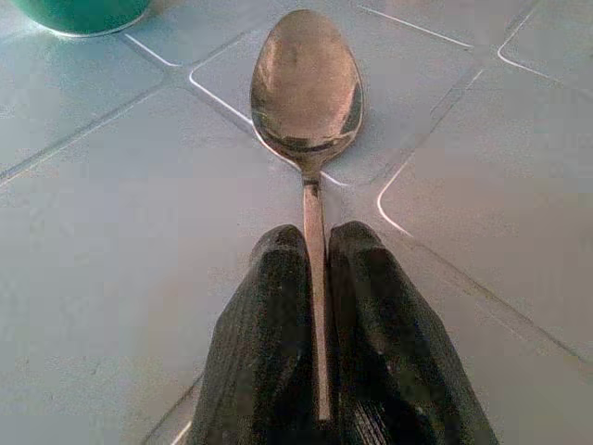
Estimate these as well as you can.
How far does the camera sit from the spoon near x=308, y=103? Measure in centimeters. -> 13.0
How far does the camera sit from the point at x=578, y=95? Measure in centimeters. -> 13.6
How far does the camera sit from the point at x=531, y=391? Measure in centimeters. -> 8.2
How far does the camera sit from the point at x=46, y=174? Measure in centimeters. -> 12.7
